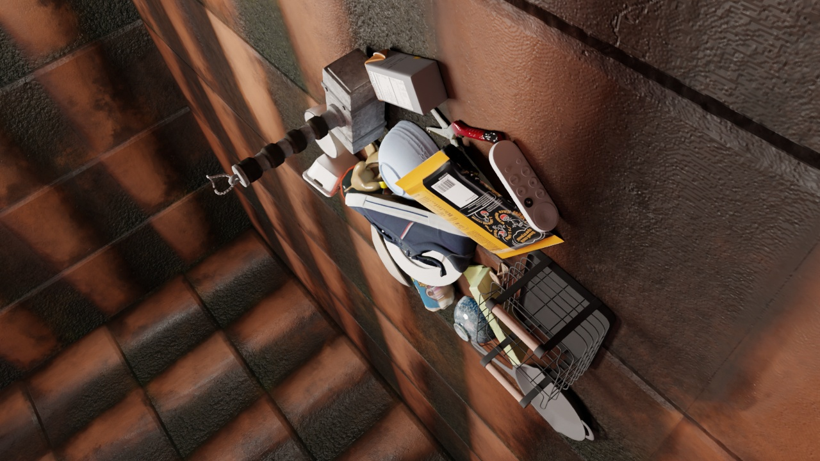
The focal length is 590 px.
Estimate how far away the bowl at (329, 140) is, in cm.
122.6
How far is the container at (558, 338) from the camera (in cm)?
92.7
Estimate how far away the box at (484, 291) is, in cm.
111.8
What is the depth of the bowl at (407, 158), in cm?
102.2
